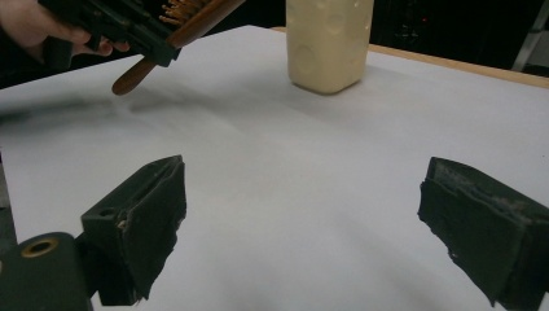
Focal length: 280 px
sensor-to-point at (238, 254) distance ... 17.8 cm.
deeper of the point at (237, 71) and the point at (128, 285) ... The point at (237, 71).
the point at (487, 162) distance from viewpoint ... 23.3 cm.
depth to the point at (308, 290) ... 15.7 cm.
spatial distance the point at (237, 71) to the point at (128, 285) ... 40.2 cm.
farther from viewpoint the point at (470, 195) vs the point at (486, 113) ... The point at (486, 113).
Euclidean the point at (238, 254)–the point at (308, 290) ... 4.9 cm.
